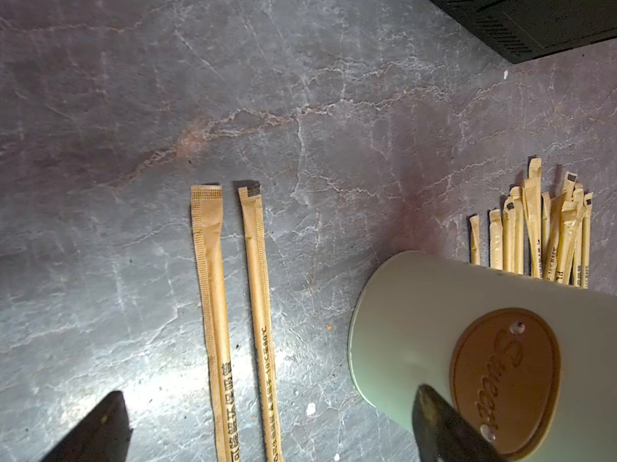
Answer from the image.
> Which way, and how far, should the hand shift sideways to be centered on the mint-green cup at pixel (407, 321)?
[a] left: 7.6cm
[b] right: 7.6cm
b
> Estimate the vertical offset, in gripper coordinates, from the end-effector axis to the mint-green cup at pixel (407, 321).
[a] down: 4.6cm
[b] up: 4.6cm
a
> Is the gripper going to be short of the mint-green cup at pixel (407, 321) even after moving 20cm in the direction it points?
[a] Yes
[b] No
b
